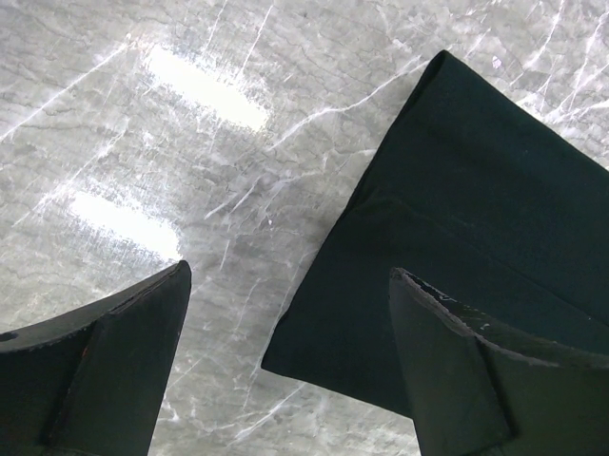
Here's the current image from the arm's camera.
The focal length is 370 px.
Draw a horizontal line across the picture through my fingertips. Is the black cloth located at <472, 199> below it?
no
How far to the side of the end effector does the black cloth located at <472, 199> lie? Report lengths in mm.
120 to the right
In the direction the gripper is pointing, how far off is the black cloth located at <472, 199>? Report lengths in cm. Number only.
9.7
